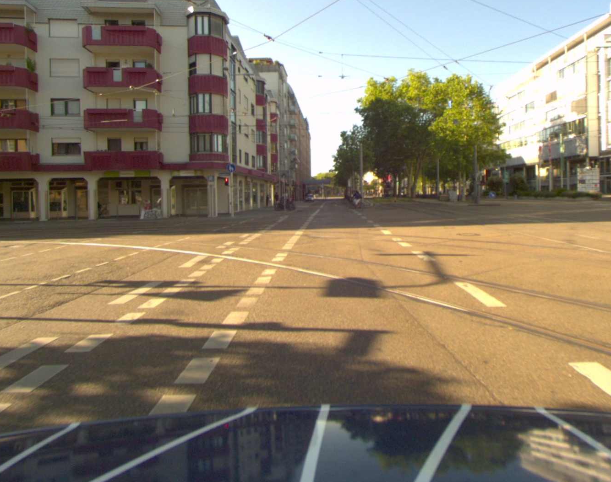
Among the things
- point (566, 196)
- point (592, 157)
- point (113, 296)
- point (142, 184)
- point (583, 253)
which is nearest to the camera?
point (113, 296)

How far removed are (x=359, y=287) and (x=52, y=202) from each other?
32.8 m

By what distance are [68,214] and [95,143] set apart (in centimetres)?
745

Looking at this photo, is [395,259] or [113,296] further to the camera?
[395,259]

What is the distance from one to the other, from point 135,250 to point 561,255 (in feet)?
39.9

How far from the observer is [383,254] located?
1185cm

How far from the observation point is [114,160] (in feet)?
92.6

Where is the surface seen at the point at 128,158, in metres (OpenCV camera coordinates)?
(-11.82, -5.58, 28.21)

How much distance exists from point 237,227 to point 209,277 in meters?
12.5

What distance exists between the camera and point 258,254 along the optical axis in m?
11.3

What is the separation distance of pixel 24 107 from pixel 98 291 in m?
32.2

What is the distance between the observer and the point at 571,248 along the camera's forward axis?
1195cm

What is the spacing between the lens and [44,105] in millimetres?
28887

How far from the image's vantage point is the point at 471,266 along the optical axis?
31.6 ft

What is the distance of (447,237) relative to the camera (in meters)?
15.5

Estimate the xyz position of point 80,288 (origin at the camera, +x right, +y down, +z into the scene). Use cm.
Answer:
(-424, 86, 830)

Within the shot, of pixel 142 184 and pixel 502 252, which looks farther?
pixel 142 184

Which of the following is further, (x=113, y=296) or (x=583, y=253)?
(x=583, y=253)

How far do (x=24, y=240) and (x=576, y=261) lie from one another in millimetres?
19448

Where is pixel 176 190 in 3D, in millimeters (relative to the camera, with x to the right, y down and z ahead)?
(-10247, -4120, 33783)

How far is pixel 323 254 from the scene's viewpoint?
1242 centimetres

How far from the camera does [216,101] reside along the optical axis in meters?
28.8

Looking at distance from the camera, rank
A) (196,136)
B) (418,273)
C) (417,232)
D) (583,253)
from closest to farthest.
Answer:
(418,273) < (583,253) < (417,232) < (196,136)
